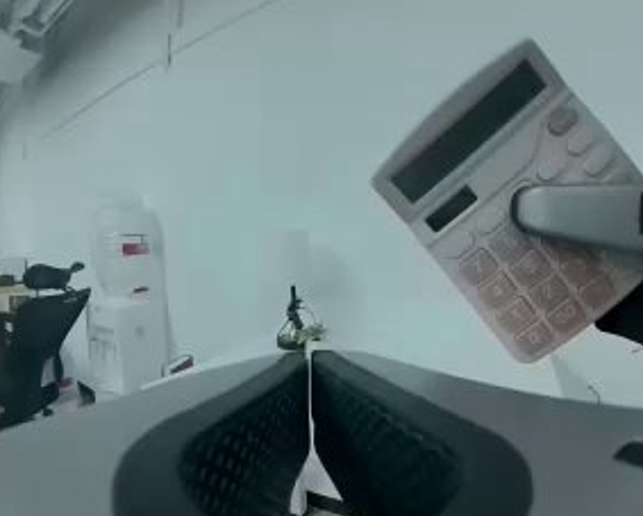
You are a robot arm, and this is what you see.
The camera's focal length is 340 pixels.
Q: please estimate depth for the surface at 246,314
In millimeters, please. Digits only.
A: 1379
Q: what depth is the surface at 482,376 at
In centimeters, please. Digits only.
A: 97.5
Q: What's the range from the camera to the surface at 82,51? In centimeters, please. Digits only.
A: 210.9
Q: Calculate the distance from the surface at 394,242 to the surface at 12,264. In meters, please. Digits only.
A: 3.679
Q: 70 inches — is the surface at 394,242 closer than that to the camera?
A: yep
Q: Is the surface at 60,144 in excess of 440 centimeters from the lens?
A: nope
